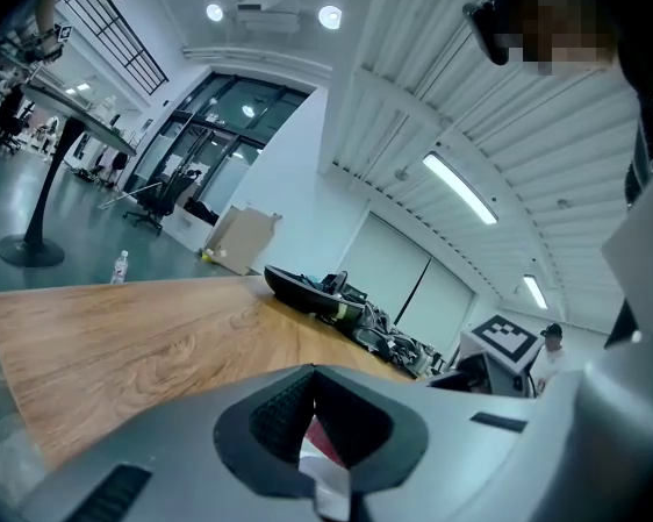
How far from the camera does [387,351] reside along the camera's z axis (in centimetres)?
60.3

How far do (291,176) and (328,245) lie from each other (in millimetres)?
1516

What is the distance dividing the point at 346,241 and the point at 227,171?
301.7 centimetres

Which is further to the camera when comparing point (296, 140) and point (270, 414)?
point (296, 140)

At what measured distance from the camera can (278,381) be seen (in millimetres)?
76

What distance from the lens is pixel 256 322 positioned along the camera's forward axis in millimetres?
346

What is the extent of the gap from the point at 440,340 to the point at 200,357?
16.035ft

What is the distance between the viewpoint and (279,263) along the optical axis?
10.164 ft

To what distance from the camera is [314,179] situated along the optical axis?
3219 mm

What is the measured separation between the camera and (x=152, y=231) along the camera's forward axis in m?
1.952

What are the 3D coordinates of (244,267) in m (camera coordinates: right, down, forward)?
(-1.408, 0.106, 2.827)

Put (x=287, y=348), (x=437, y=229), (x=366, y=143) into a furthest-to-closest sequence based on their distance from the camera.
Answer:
1. (x=437, y=229)
2. (x=366, y=143)
3. (x=287, y=348)

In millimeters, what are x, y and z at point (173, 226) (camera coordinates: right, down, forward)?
(-2639, -668, 2422)

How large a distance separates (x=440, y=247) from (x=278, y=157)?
3.868m

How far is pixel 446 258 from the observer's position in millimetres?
3602

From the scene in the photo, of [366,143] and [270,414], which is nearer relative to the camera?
[270,414]

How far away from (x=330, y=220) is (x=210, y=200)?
8.534ft

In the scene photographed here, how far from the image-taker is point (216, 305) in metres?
0.312

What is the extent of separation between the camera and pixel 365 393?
0.066m

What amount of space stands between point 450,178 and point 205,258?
349.6cm

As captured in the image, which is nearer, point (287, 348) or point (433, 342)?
point (287, 348)

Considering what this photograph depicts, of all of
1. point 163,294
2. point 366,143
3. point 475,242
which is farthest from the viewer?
point 475,242

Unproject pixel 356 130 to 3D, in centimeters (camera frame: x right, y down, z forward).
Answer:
(43.3, -182.1, 217.4)
